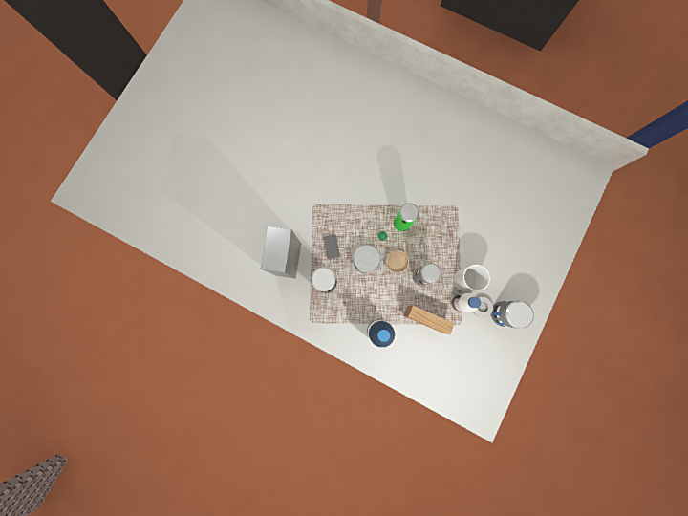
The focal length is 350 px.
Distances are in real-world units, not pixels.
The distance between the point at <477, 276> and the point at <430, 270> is 19.6 cm.
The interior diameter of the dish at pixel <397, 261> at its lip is 6.3 cm.
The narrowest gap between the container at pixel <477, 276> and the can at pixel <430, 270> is 6.9 cm.
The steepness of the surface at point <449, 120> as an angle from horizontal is 0°.
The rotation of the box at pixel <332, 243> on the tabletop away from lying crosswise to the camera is 80°.
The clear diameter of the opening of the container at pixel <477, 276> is 6.8 cm.
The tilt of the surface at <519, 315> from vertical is 90°.
